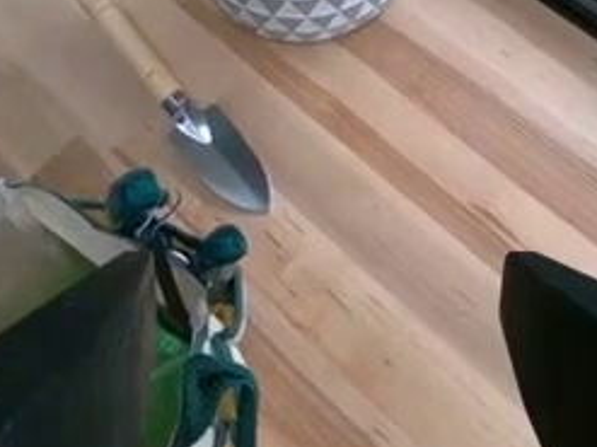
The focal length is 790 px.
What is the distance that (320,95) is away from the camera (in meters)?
0.433

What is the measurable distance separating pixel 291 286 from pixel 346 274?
1.13 inches

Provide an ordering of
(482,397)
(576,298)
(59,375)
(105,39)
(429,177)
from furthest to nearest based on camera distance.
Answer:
1. (105,39)
2. (429,177)
3. (482,397)
4. (576,298)
5. (59,375)

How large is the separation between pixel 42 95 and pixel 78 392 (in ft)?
1.323

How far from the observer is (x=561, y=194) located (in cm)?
40.7

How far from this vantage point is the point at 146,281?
98 mm

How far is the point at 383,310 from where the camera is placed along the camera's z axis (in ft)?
1.299

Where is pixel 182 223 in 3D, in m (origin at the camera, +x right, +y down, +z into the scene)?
(-0.062, -0.001, 0.416)

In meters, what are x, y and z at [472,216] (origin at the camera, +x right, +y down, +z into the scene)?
(0.088, -0.005, 0.407)

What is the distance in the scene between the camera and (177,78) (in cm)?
44.4

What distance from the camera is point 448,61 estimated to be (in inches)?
17.08

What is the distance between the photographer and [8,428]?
0.200ft

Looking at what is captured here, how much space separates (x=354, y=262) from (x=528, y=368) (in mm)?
304

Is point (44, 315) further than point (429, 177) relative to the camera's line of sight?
No

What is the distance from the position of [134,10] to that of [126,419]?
40.5 cm

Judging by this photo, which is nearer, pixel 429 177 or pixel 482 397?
pixel 482 397

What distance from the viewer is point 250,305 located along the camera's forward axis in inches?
15.77
